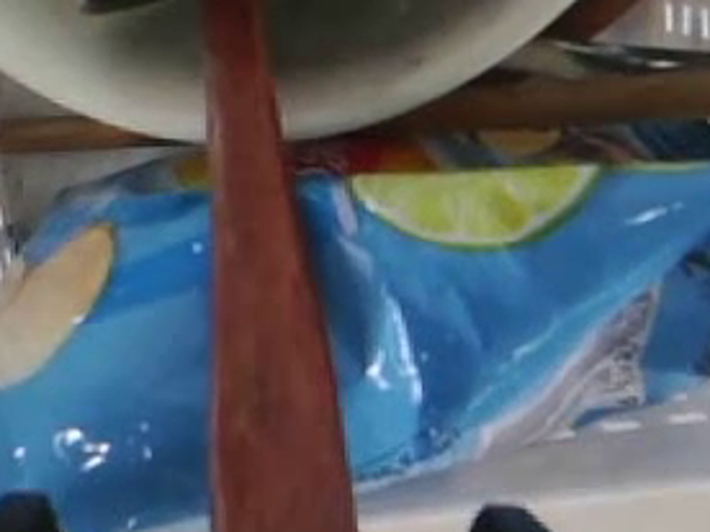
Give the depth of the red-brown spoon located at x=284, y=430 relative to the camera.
11.2 centimeters, roughly.

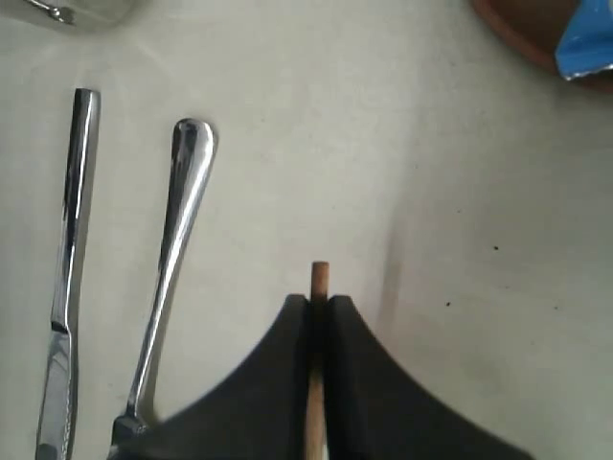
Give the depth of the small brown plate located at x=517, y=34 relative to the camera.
14.4 centimeters, roughly.

